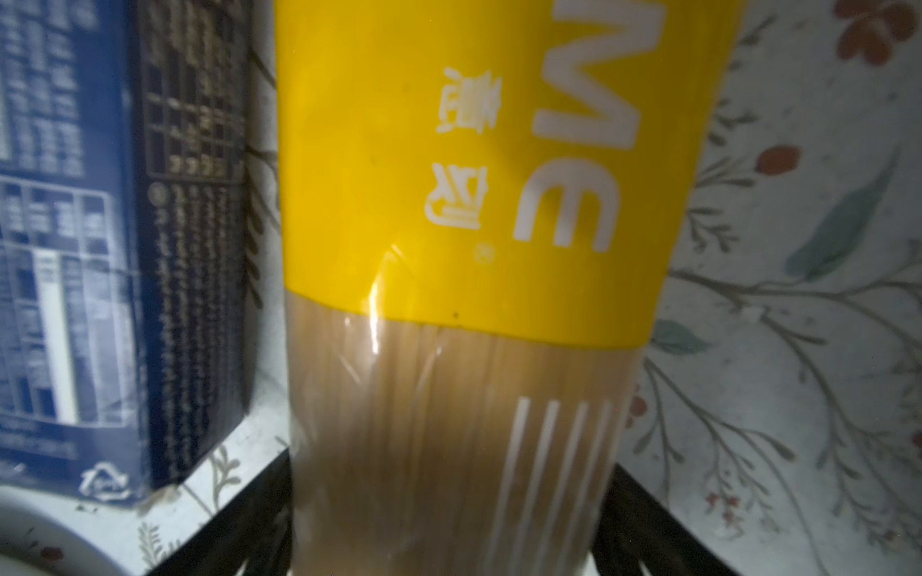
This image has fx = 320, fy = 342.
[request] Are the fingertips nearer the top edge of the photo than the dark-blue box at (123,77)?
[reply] No.
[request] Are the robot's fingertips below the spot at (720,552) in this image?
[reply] No.
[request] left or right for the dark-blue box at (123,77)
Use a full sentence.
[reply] Relative to the end effector, the dark-blue box falls on the left.
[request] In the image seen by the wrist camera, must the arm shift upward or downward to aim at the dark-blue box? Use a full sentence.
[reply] To aim directly at the dark-blue box, the end effector must shift, in its own camera frame, up.
